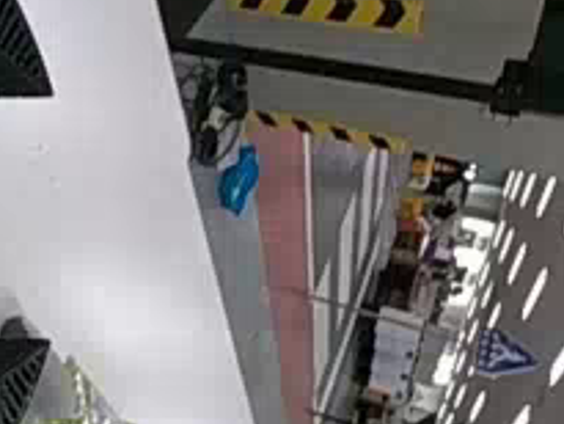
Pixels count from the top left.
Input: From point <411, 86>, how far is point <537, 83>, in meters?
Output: roughly 0.304 meters
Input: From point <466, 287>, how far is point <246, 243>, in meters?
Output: roughly 8.682 meters
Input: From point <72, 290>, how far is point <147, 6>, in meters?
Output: roughly 0.291 meters
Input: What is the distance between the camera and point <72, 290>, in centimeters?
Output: roughly 58.3 centimeters
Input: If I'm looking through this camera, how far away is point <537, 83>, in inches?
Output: roughly 59.6 inches
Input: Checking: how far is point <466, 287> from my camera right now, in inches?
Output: roughly 447.2 inches
